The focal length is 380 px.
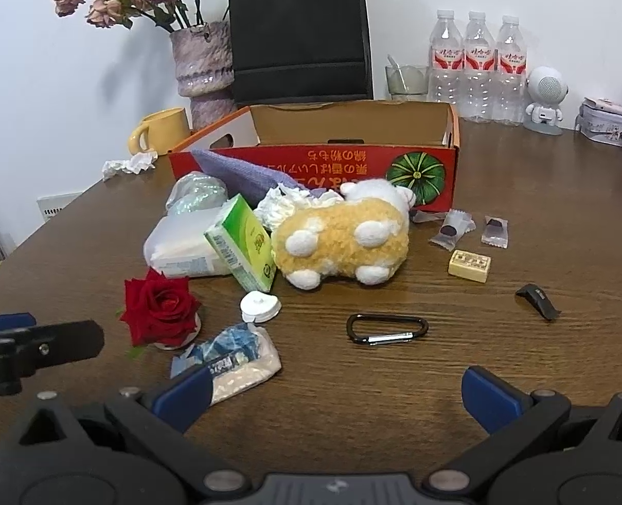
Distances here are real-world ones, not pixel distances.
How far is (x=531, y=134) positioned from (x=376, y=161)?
0.434 meters

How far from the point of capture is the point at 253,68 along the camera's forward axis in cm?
66.7

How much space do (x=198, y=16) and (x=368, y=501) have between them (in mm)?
794

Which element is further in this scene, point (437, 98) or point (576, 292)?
point (437, 98)

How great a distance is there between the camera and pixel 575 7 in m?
0.510

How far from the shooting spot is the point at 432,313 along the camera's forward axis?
0.853 ft

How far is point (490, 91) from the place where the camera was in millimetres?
639

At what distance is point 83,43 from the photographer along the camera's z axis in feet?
2.687

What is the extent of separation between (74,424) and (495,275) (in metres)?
0.297

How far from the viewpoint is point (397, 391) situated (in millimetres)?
210

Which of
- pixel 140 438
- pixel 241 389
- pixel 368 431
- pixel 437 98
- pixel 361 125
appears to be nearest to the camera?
pixel 140 438

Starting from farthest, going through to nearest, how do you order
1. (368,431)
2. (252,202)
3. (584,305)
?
(252,202) > (584,305) > (368,431)

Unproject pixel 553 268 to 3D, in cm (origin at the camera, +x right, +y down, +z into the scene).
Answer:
(20.8, 1.1, 28.3)

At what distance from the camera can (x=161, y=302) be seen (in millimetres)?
248

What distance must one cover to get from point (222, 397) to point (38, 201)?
55.86 inches

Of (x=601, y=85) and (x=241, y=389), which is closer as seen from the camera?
(x=241, y=389)

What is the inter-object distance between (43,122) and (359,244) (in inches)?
49.42

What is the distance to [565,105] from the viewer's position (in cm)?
63.5

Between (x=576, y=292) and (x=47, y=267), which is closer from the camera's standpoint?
(x=576, y=292)

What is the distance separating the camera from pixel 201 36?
25.43 inches

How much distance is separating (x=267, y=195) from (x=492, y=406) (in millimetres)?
274

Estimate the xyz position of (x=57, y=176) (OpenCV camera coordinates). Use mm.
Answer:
(-880, -276, 1096)

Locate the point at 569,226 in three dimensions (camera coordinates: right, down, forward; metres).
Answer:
(0.269, -0.032, 0.335)
